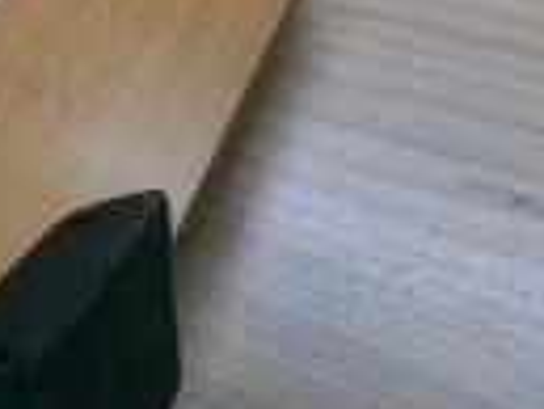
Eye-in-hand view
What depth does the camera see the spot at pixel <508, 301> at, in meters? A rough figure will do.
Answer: approximately 0.12m
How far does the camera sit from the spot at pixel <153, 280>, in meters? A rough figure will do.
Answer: approximately 0.09m
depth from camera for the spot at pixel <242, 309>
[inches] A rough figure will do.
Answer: approximately 5in
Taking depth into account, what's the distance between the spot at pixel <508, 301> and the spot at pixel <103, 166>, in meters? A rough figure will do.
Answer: approximately 0.06m
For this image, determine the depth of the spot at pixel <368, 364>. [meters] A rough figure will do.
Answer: approximately 0.12m
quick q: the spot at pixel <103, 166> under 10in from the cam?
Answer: yes
